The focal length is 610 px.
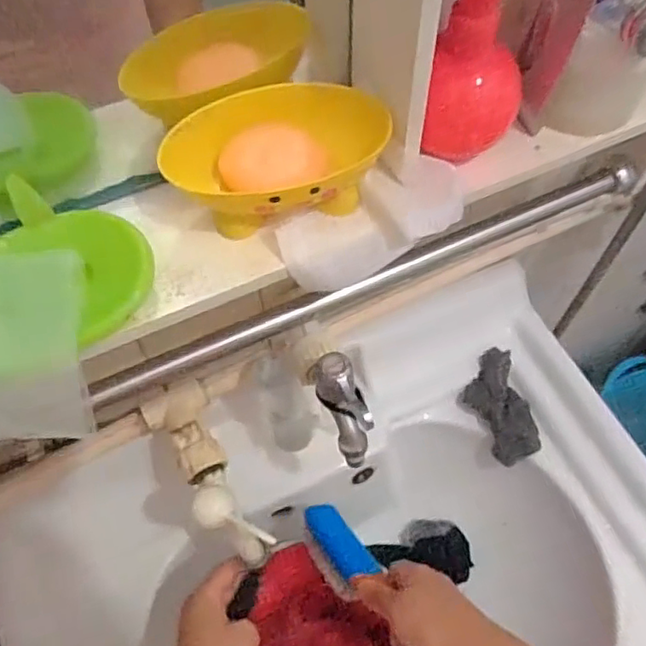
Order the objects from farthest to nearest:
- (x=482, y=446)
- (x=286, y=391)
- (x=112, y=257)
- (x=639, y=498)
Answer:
1. (x=482, y=446)
2. (x=639, y=498)
3. (x=286, y=391)
4. (x=112, y=257)

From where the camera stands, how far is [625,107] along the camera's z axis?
0.389 metres

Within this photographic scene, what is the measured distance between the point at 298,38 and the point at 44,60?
1.665 feet

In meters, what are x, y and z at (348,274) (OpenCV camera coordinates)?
(0.015, -0.028, 0.348)

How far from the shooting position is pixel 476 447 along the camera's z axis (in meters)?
0.667

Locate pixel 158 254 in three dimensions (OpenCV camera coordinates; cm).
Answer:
(-9.3, -3.9, 34.9)

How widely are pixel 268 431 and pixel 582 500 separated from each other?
32.0cm

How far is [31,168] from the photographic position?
1.211ft

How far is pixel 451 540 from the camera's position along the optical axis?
2.183 ft

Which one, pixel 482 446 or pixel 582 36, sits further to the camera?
pixel 482 446

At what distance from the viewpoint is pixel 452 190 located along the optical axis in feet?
1.141

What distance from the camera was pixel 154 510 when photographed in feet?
1.958

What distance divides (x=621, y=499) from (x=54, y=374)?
1.782ft

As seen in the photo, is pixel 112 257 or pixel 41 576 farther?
pixel 41 576

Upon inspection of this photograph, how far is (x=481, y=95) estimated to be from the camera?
34.5cm

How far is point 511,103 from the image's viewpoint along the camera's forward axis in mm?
348

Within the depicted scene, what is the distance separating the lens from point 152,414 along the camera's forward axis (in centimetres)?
53.2

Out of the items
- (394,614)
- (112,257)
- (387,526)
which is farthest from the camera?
(387,526)

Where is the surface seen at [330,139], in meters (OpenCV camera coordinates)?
(0.004, -0.105, 0.345)

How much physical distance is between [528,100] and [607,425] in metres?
0.383

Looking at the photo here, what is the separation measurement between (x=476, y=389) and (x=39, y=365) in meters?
0.474

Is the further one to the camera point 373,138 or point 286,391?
point 286,391

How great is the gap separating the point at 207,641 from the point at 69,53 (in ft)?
2.222
